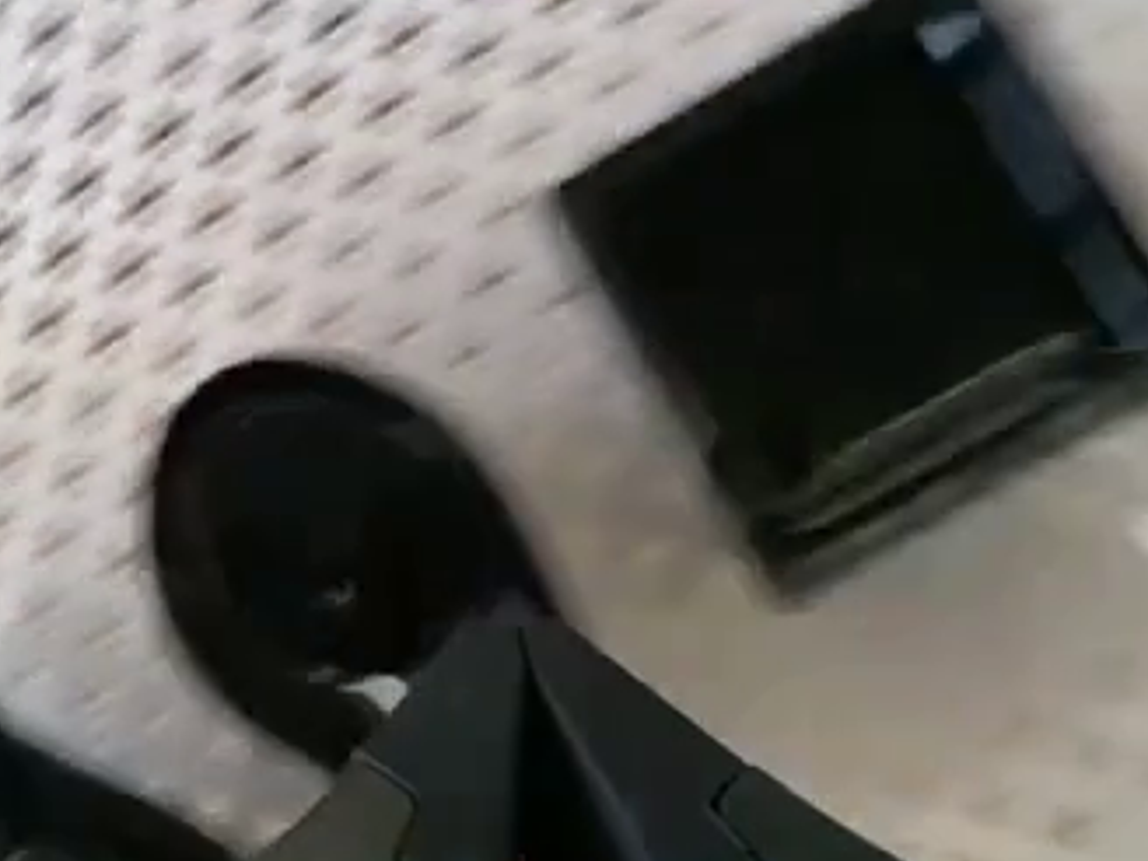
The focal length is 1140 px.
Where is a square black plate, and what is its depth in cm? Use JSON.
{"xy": [883, 278], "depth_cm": 15.0}
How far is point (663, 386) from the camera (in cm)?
15.3
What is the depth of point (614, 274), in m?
0.153
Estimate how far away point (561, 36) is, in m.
0.171
